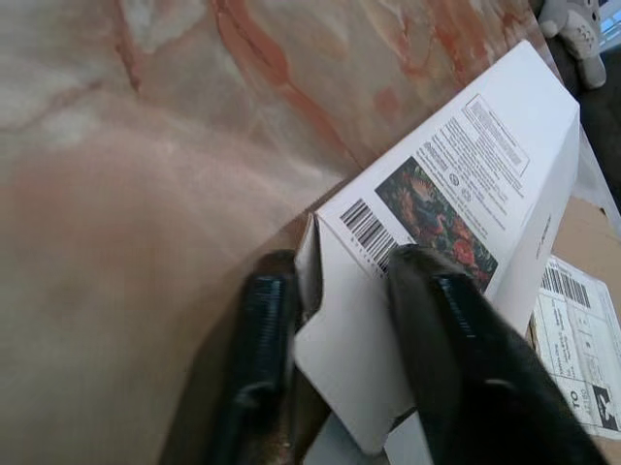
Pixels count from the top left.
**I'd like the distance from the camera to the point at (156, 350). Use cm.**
about 8.9cm

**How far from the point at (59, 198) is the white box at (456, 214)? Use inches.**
about 4.7in

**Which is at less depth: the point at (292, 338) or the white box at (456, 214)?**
the point at (292, 338)

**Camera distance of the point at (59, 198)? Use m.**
about 0.090m

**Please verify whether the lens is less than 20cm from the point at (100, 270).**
yes

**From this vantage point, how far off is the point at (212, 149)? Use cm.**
about 11.9cm

